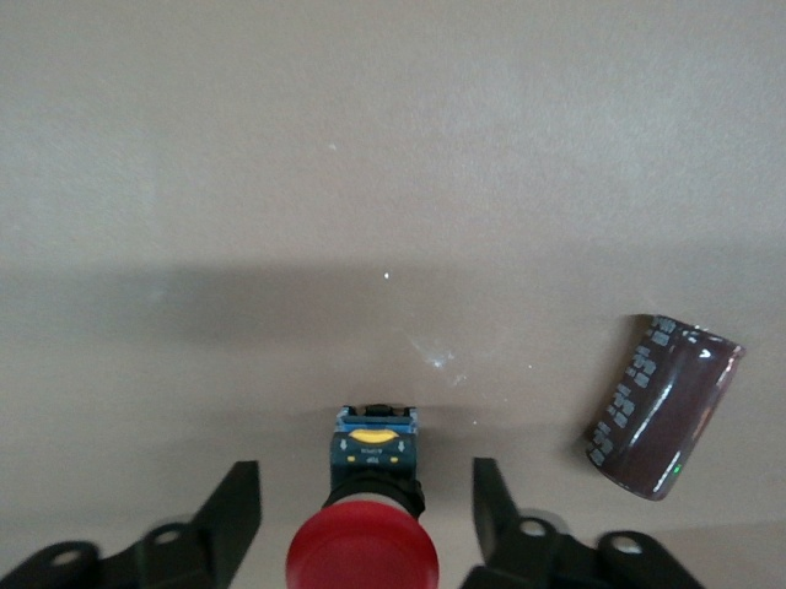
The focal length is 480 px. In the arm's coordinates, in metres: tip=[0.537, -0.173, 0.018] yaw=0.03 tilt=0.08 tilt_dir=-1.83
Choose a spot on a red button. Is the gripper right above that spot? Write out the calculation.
Red button: at (361, 557)
Spot straight below the gripper: (372, 446)
Error right in the picture ~ 0.003 m
Error up in the picture ~ 0.011 m (as if seen from straight overhead; perspective puts the point's pixel below the landing spot)
Picture right, in the arm's axes = (cos(yaw), sin(yaw)) = (cos(0.03), sin(0.03)) = (1.000, 0.030)
Picture up, in the arm's axes = (-sin(yaw), cos(yaw)) = (-0.030, 1.000)
Move = error right * picture right + error up * picture up = 0.003 * (1.000, 0.030) + 0.011 * (-0.030, 1.000) = (0.003, 0.011) m
Target = tip + move = (0.537, -0.173) + (0.003, 0.011) = (0.540, -0.162) m
Distance to move = sqrt(0.003**2 + 0.011**2) = 0.011 m
Lined up (within 0.02 m)? 0.011 < 0.02, so yes
